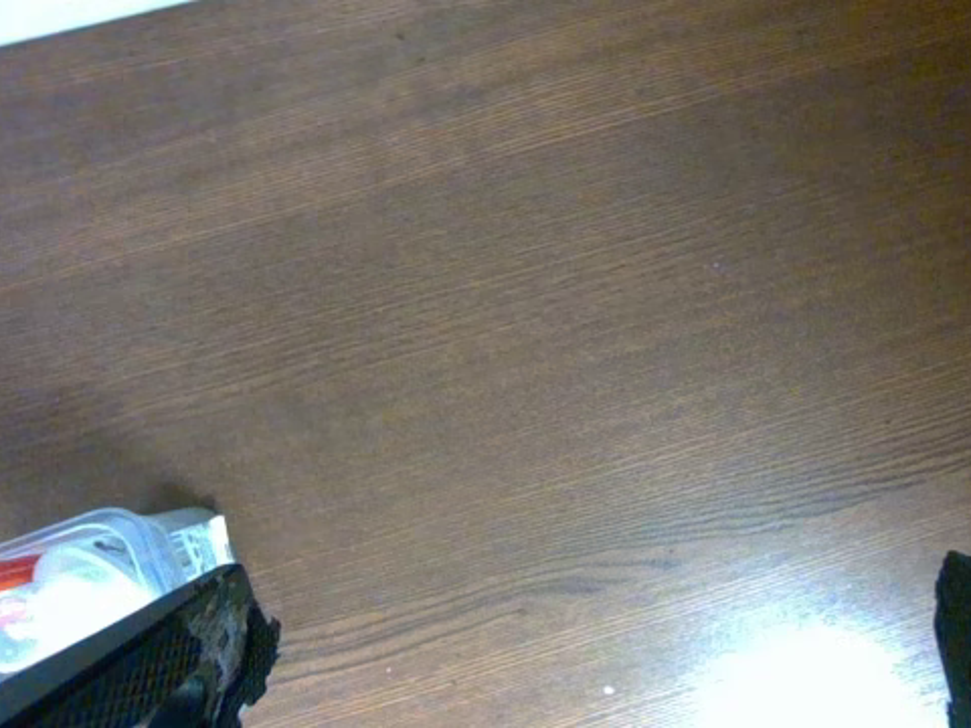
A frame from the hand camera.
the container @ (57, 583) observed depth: 11 inches
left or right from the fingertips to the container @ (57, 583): left
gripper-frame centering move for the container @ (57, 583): left 9 inches, then down 5 inches
